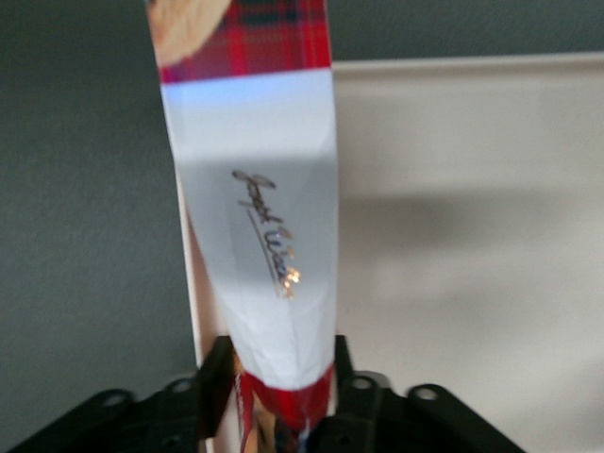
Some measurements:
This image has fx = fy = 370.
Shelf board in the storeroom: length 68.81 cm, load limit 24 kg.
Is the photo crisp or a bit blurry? The photo is a bit blurry.
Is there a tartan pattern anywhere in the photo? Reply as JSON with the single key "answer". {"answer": "yes"}
In three-dimensional space, how far apart are the spot at pixel column 82, row 17 and the red cookie box at column 254, row 188? Give it in millimeters. Just the number. 146
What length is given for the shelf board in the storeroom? 68.81 cm
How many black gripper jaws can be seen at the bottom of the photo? Two black gripper jaws can be seen.
Which object has the greater depth, the spot at pixel column 427, row 91 or the red cookie box at column 254, row 188? spot at pixel column 427, row 91
